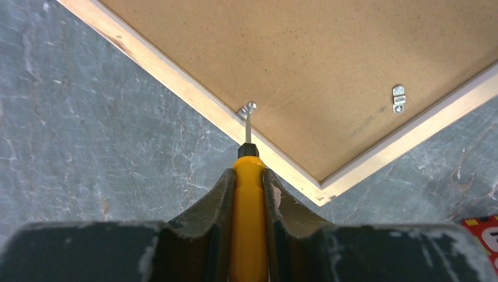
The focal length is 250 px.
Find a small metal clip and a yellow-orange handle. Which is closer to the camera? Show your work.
Small metal clip: pixel (398, 90), depth ~ 18.2 cm
Yellow-orange handle: pixel (248, 255), depth ~ 9.5 cm
Compare the depths: 9.5 < 18.2
Answer: yellow-orange handle
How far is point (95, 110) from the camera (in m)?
0.230
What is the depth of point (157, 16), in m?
0.172
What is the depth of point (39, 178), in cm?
28.4
